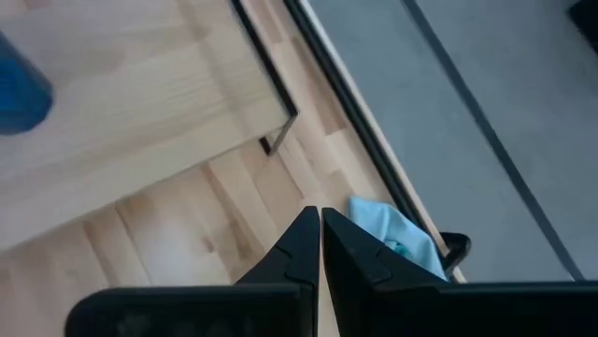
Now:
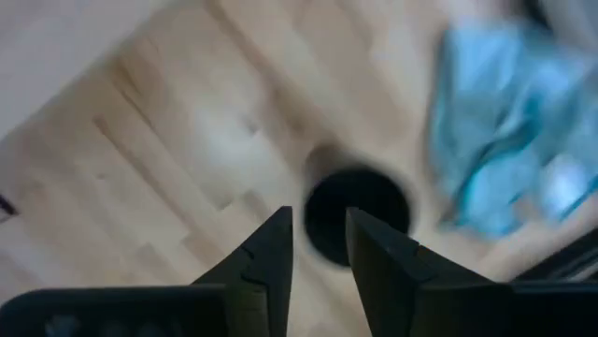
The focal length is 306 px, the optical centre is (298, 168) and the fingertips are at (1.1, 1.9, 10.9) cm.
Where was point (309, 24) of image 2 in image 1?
[263, 185]
